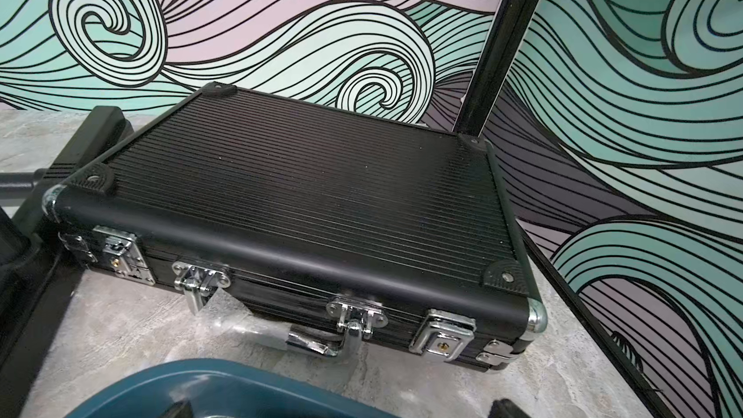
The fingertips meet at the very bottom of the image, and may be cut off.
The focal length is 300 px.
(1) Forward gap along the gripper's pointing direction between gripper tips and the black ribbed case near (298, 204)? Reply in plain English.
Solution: About 13.0 centimeters along the axis.
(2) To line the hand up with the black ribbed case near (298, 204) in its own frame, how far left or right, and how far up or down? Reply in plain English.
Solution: Shift 2.7 centimeters left and 2.1 centimeters up.
